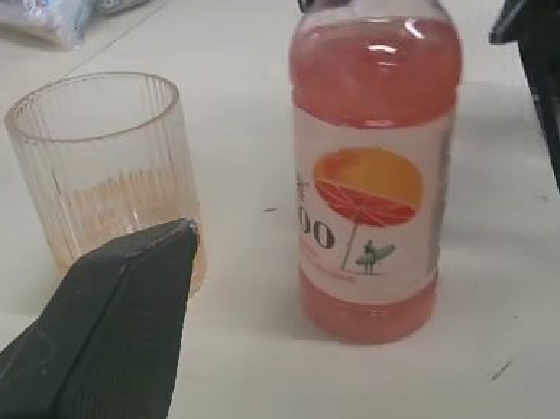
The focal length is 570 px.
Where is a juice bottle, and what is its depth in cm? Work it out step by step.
Position in the image: (375, 51)
Edge pixels: (294, 87), (456, 87)
Size in pixels = 456 - 294 = 162 px
Real size ~ 5.6 cm
Depth = focal length * real size / size in pixels = 570 * 5.6 / 162 = 19.7 cm
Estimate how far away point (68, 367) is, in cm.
5.8
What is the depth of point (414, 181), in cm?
20.5
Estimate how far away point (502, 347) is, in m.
0.238
